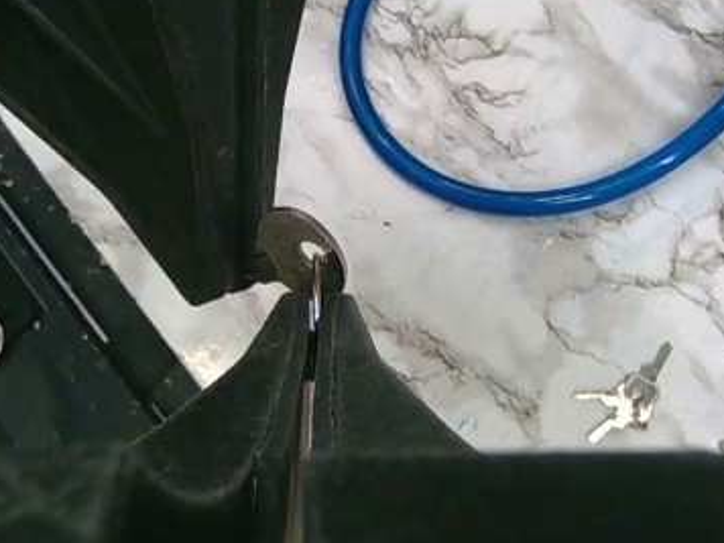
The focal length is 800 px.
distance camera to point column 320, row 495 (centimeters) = 3
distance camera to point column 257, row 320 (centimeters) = 40
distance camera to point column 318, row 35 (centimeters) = 42
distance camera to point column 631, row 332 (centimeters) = 37
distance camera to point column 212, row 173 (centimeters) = 13
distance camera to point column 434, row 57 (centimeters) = 41
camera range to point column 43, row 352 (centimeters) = 41
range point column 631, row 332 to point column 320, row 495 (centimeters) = 36
